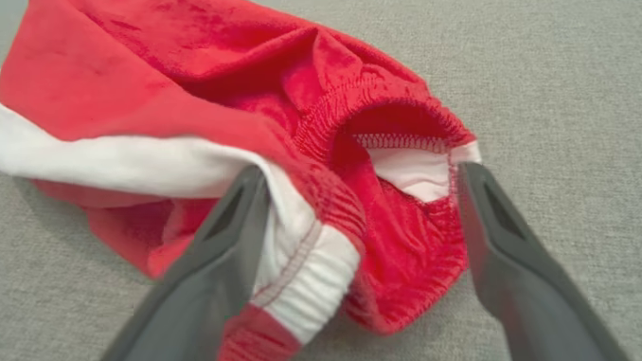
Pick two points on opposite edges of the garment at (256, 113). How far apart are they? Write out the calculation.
Real span ≈ 11.6 cm
Opposite edges: (127, 258), (332, 30)
Span in pixels = √((332 − 127)² + (258 − 30)²) = 307 px
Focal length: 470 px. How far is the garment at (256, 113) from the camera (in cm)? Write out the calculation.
Distance from the camera = focal length × real span ÷ span in pixels = 470 × 11.6 ÷ 307 = 17.8 cm
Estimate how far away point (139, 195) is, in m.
0.154
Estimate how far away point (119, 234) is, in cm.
17.6
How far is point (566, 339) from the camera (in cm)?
6.6
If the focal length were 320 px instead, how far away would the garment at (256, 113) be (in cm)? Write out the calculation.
Distance from the camera = focal length × real span ÷ span in pixels = 320 × 11.6 ÷ 307 = 12.1 cm
